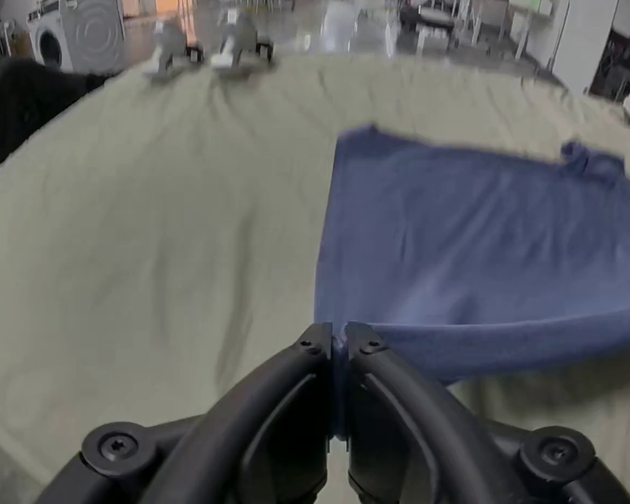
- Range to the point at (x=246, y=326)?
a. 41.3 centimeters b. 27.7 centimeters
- b
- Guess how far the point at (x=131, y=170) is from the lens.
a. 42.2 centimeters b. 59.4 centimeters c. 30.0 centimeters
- a
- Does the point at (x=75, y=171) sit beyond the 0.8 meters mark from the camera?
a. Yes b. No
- b
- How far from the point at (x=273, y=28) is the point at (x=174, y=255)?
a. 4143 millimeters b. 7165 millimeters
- a
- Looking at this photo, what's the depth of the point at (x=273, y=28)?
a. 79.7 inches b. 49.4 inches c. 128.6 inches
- c
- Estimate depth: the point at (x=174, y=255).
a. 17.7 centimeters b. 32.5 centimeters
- b
